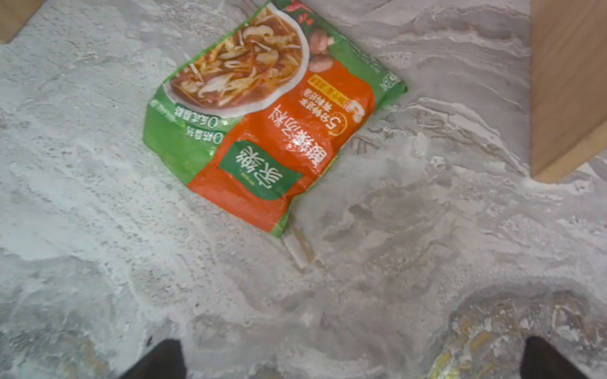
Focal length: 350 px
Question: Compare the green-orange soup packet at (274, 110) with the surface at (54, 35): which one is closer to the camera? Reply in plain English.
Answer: The green-orange soup packet at (274, 110), I think.

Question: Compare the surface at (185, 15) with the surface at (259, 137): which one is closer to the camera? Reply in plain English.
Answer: The surface at (259, 137), I think.

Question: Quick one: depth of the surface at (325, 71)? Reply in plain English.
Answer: 22.2 cm, roughly.

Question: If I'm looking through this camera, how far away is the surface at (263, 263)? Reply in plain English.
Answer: Roughly 20.3 cm from the viewpoint.

